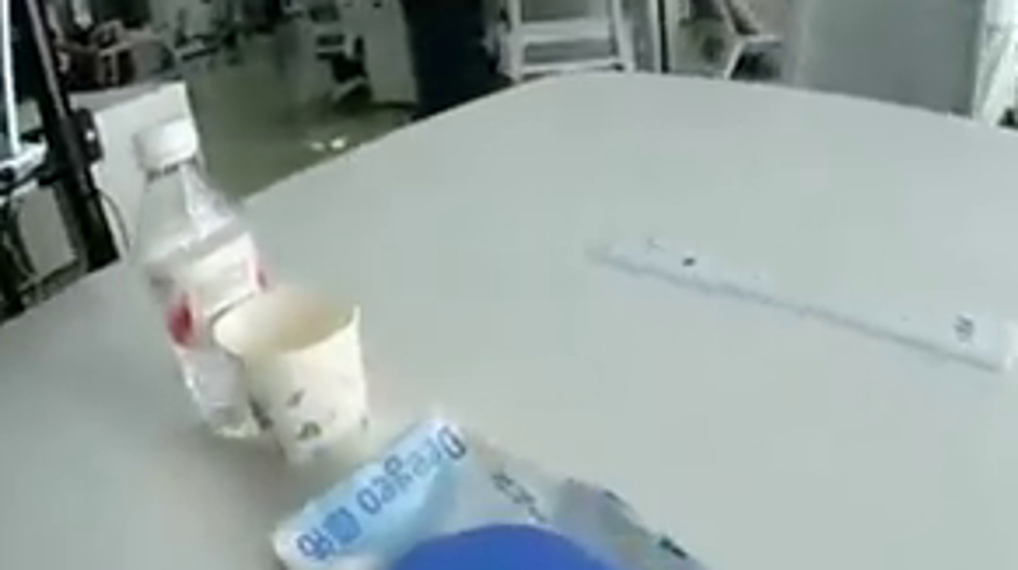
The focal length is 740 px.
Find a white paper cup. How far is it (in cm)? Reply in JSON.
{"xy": [271, 323], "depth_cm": 36.4}
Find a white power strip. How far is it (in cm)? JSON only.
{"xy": [963, 337], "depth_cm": 37.7}
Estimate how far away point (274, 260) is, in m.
0.617
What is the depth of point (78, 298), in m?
0.627
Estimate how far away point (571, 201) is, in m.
0.631
